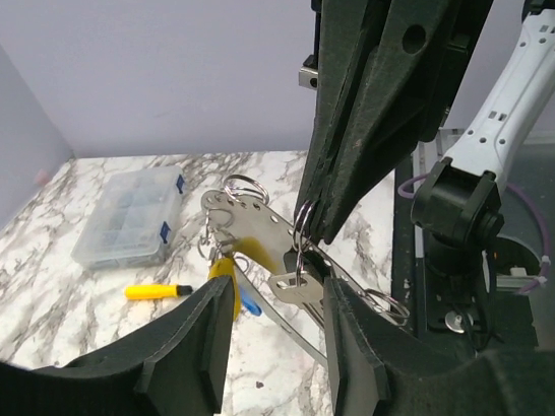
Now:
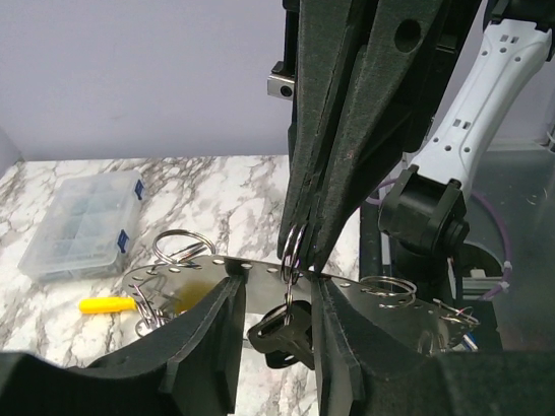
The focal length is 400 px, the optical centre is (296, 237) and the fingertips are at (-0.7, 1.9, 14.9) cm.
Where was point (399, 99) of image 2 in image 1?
[412, 94]
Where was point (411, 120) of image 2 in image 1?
[425, 112]
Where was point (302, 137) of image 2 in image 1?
[318, 126]
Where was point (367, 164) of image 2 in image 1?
[379, 152]
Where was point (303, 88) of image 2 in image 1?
[321, 84]
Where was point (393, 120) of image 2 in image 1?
[406, 112]
